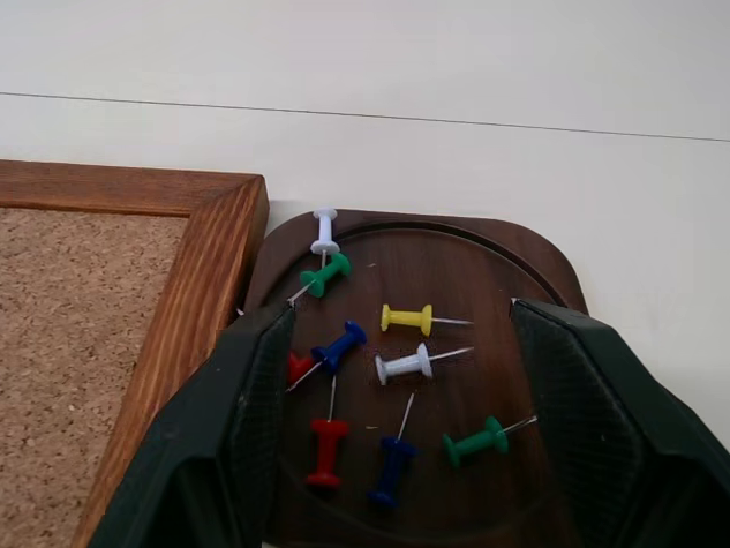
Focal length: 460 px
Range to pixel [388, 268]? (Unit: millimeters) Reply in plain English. Measured from the camera, pixel [388, 268] is 140 mm away.
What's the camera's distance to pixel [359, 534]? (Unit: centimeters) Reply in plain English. From the viewpoint of this photo, pixel [359, 534] is 9.6 cm away.
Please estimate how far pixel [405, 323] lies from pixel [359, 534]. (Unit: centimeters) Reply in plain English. The real-world distance between pixel [405, 323] and pixel [359, 534] is approximately 5.4 cm.
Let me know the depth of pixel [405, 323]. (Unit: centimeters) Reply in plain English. The distance from the camera to pixel [405, 323] is 12.8 cm.
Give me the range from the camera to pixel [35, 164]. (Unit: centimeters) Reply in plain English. Looking through the camera, pixel [35, 164] is about 14.5 cm away.
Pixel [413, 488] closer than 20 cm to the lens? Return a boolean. true
